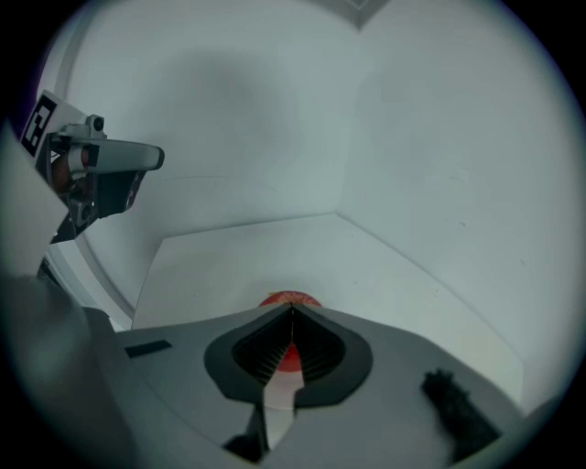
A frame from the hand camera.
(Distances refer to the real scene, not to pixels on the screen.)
The distance from the point at <191, 298> to the point at <360, 314> is 11.0 in.
Between the point at <174, 234> and the point at <370, 176>, the nearer to the camera turns out to be the point at <174, 234>.
The point at <191, 298> is at a depth of 7.4 in.
The distance between the lens and the point at <360, 314> is 7.6 in.
The z-distance from the camera to the point at <325, 163> is 17.9 in.
The segment joining the point at <325, 163> and the point at <174, 234> has a length of 21.3 in.
Between the point at <249, 111> and the point at <182, 295>, the more distant from the lens is the point at <249, 111>.
